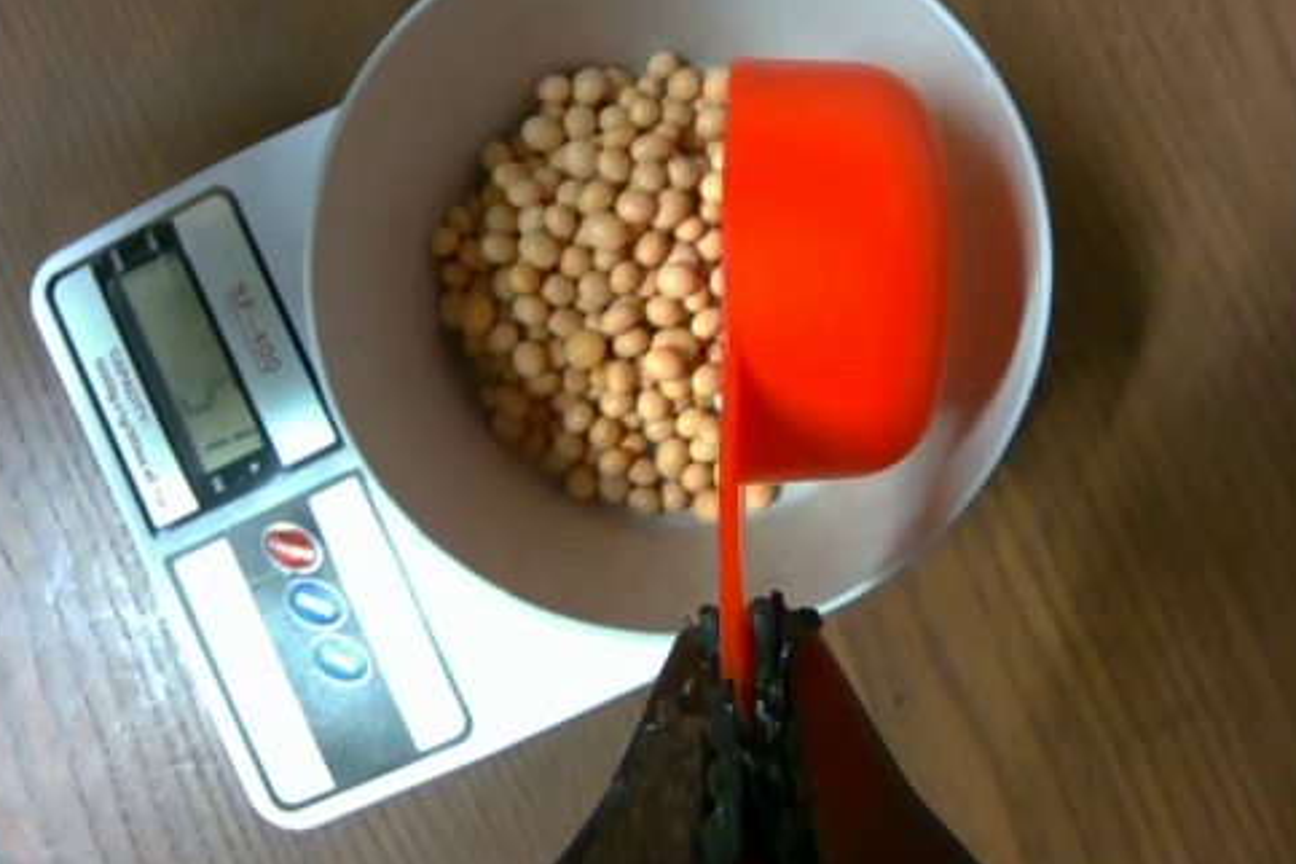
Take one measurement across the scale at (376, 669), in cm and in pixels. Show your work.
Physical span ≈ 15.1 cm
Edges: (200, 175), (478, 759)
Span in pixels = √((478 - 200)² + (759 - 175)²) = 647 px
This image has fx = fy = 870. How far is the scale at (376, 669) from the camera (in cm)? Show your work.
Depth = focal length · physical span / span in pixels = 870 · 15.1 / 647 = 20.3 cm
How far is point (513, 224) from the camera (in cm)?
16.7
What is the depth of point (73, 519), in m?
0.222
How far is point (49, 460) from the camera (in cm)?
22.3
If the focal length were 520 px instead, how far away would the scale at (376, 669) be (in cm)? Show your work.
Depth = focal length · physical span / span in pixels = 520 · 15.1 / 647 = 12.1 cm
